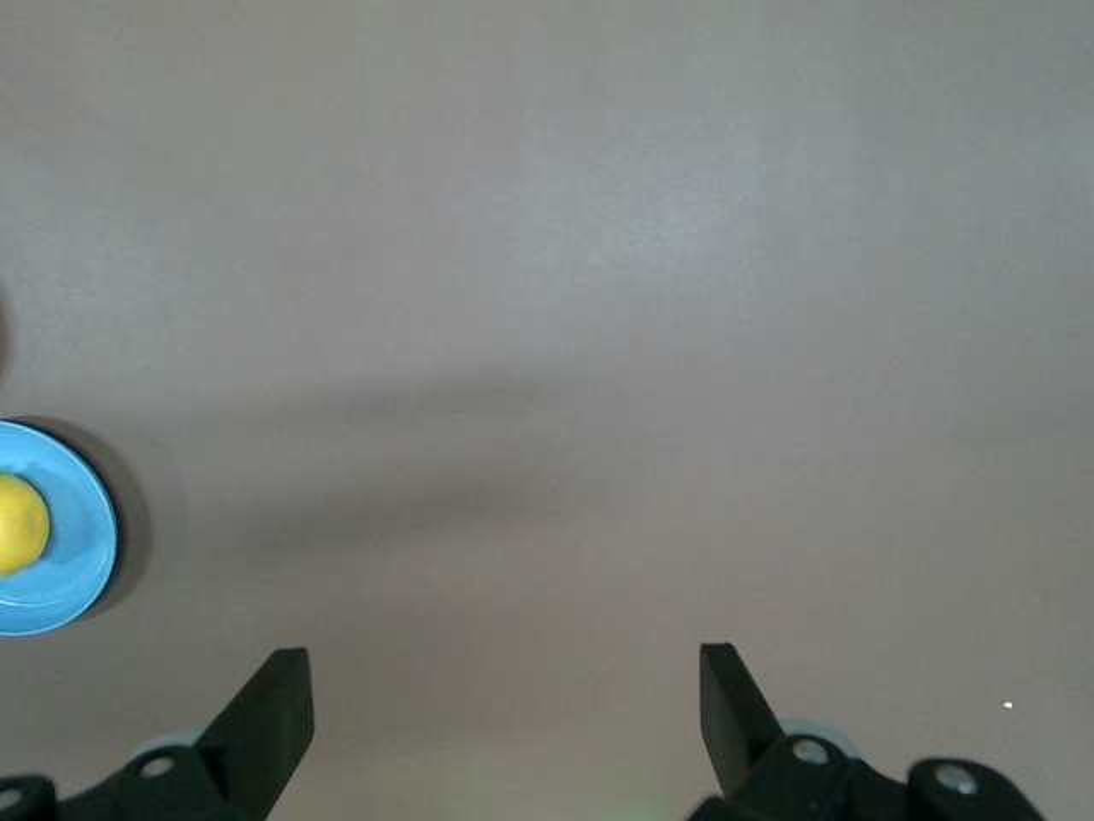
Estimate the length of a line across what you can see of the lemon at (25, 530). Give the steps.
True size ≈ 7.3 cm
Opposite edges: (25, 481), (25, 567)
Size in the image = 567 - 481 = 86 px
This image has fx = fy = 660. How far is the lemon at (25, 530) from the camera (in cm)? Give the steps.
Distance = focal length × true size / size in the image = 660 × 7.3 / 86 = 56.0 cm
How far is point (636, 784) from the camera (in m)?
0.65
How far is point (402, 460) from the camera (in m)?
0.59
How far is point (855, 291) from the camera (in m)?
0.56
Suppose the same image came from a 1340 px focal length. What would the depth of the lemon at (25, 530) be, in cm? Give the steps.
Distance = focal length × true size / size in the image = 1340 × 7.3 / 86 = 113.7 cm
